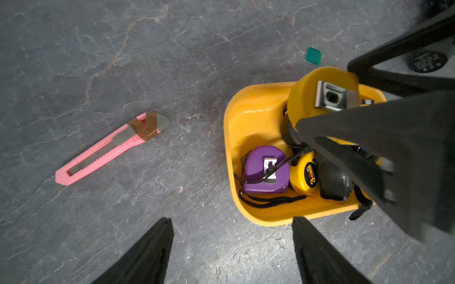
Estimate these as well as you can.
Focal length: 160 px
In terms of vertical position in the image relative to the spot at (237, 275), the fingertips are further up.
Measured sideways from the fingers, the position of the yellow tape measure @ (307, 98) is 61 millimetres to the right.
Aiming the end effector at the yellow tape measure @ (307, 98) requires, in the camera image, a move up.
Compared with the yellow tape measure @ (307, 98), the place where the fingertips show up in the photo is lower.
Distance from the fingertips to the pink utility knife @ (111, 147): 209 millimetres.
